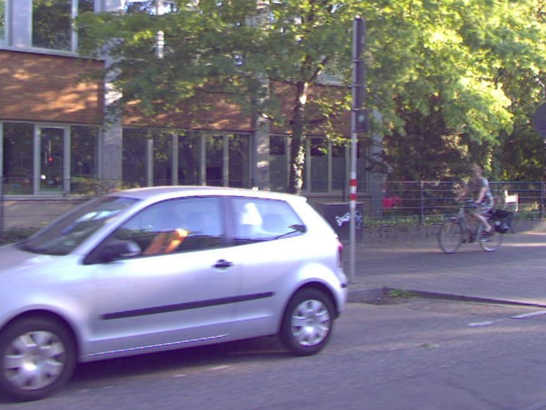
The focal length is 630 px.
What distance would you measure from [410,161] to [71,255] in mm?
15186

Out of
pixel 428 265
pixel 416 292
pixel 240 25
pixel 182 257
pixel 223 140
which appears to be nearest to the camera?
pixel 182 257

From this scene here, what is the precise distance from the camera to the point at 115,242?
476 centimetres

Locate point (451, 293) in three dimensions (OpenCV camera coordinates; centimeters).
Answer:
(238, 113, 885)

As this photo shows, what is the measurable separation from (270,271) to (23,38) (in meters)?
11.2

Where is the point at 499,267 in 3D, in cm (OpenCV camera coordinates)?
(367, 97, 1081)

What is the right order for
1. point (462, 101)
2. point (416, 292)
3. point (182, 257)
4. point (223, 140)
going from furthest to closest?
point (223, 140)
point (462, 101)
point (416, 292)
point (182, 257)

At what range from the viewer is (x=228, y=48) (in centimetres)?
1174

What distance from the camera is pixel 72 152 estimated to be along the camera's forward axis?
18474mm

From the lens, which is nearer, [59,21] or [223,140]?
[223,140]

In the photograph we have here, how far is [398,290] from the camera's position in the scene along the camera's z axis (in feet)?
29.8

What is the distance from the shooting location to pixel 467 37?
10.5m

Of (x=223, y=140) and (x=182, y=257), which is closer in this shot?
(x=182, y=257)

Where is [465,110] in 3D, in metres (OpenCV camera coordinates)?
(4.34, -2.07, 14.73)

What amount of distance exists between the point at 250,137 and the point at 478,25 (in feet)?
27.1

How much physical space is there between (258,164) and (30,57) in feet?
22.8

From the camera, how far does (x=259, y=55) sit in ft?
33.2

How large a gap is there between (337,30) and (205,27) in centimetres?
271

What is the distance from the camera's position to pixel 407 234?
1569cm

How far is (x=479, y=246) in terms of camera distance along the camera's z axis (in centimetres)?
1376

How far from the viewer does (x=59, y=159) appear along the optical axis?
59.7 ft

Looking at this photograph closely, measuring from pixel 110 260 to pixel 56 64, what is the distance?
11.2 metres

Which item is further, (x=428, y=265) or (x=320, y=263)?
(x=428, y=265)
